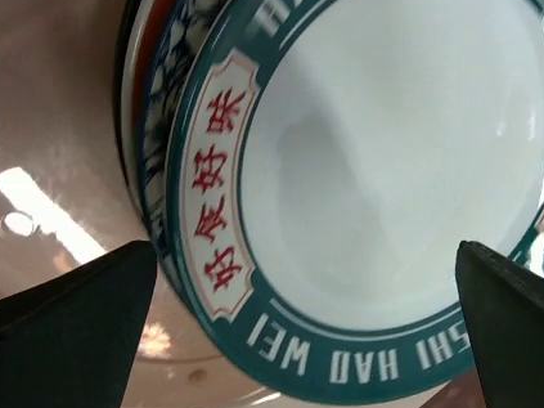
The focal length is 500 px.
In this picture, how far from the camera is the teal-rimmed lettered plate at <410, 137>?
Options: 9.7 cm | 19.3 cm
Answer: 19.3 cm
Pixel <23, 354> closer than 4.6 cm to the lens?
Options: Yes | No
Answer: No
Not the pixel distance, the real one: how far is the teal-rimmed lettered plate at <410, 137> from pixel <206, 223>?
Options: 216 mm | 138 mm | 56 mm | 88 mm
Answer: 88 mm
